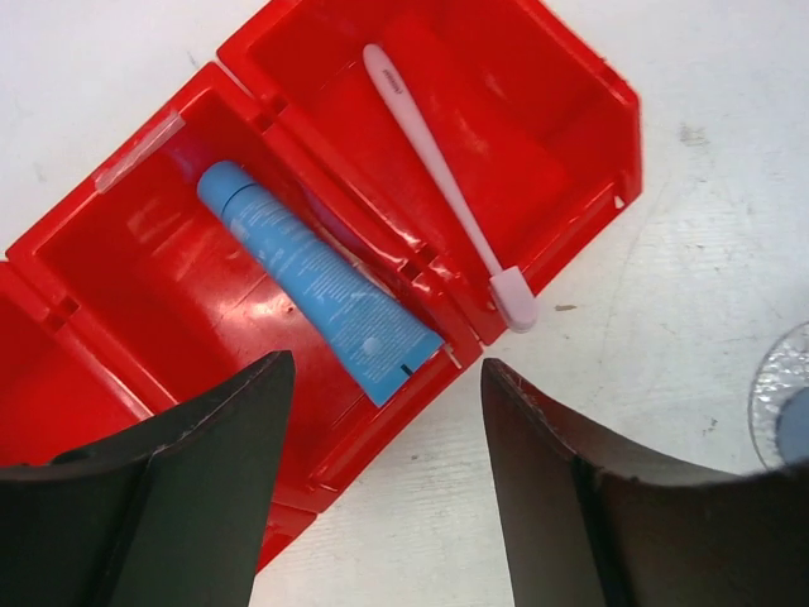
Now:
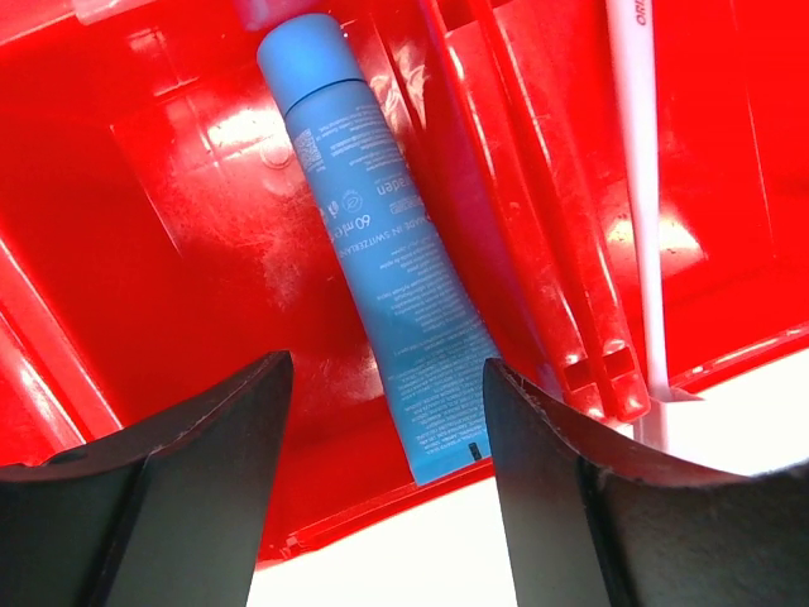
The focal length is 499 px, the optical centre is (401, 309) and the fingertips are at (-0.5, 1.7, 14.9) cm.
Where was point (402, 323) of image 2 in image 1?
[324, 301]
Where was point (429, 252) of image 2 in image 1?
[324, 255]
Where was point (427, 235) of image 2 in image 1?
[320, 247]
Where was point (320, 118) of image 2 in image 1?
[238, 209]
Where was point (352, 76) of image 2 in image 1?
[249, 183]
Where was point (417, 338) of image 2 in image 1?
[337, 307]
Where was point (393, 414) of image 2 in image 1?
[344, 365]
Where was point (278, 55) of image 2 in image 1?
[206, 188]
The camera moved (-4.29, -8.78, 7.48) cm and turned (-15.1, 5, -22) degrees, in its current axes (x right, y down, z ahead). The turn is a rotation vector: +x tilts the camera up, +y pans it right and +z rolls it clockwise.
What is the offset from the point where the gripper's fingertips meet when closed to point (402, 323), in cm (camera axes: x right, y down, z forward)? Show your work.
Same point in image 1: (324, 301)
Lens distortion: small
With the camera's turn undone = (324, 301) rotated by (15.1, -5, 22) degrees = (310, 128)
Parallax in y = 128 - 323 = -195 px
Pixels from centre = 128 - 309 = -181 px
Depth = (focal length * move down - pixels from centre * move ahead) / parallax = (499 * (-8.78) - (-181) * 7.48) / (-195) = (-4381.22 - (-1353.88)) / (-195) = -3027.34 / (-195) = 15.5 cm
Right of the camera = (x - centre x) * depth / focal length = (402 - 401) * 15.5 / 499 = 0.0 cm
Down from the camera = (y - centre y) * depth / focal length = (323 - 309) * 15.5 / 499 = 0.4 cm
Offset = (right, down, depth) - fingertips = (0.0, 0.4, 15.5) - (-0.5, 1.7, 14.9) = (0.5, -1.3, 0.6) cm
Would closing now pinch that exact spot? maybe
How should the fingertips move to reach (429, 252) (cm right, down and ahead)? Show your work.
Same point in image 1: (324, 255)
Lens distortion: small
With the camera's turn undone = (324, 255) rotated by (15.1, -5, 22) degrees = (327, 79)
Parallax in y = 79 - 252 = -173 px
Pixels from centre = 79 - 309 = -230 px
Depth = (focal length * move down - pixels from centre * move ahead) / parallax = (499 * (-8.78) - (-230) * 7.48) / (-173) = (-4381.22 - (-1720.4)) / (-173) = -2660.82 / (-173) = 15.4 cm
Right of the camera = (x - centre x) * depth / focal length = (429 - 401) * 15.4 / 499 = 0.9 cm
Down from the camera = (y - centre y) * depth / focal length = (252 - 309) * 15.4 / 499 = -1.8 cm
Offset = (right, down, depth) - fingertips = (0.9, -1.8, 15.4) - (-0.5, 1.7, 14.9) = (1.4, -3.5, 0.5) cm
Would closing now pinch that exact spot? no
